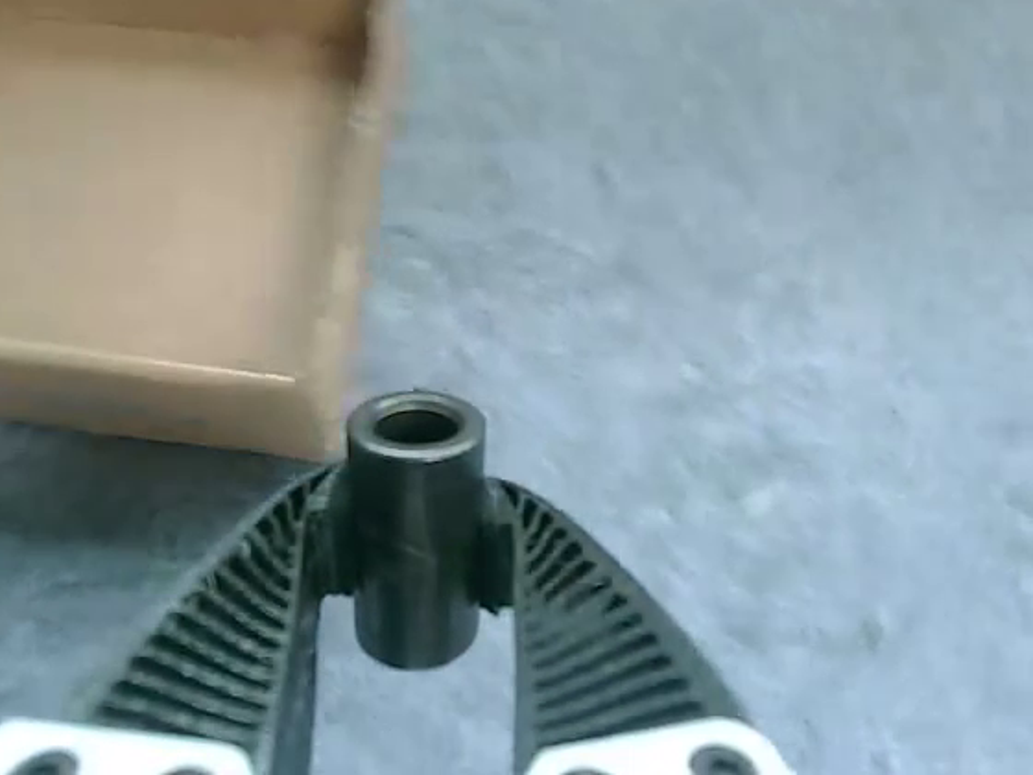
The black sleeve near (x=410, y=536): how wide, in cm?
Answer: It measures about 1.9 centimeters.
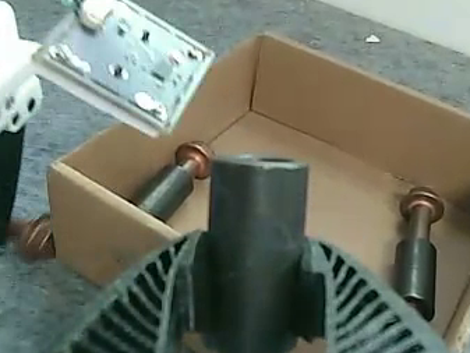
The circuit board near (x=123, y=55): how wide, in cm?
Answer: It measures about 4.0 centimeters.
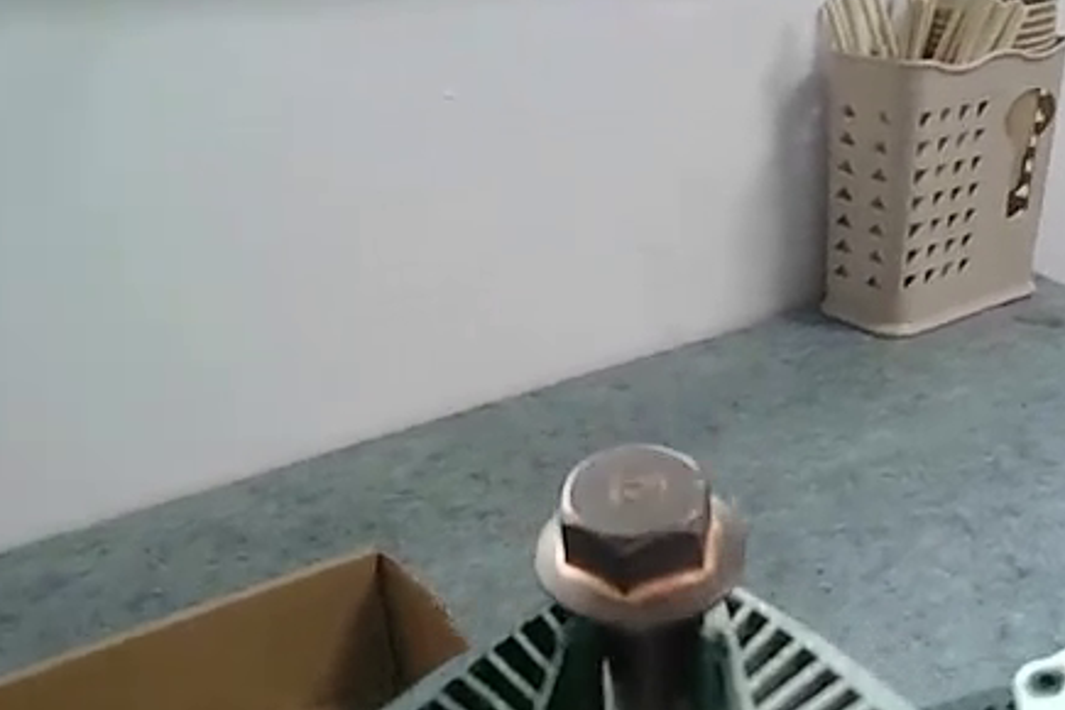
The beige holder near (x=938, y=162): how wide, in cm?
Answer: It measures about 13.2 centimeters.
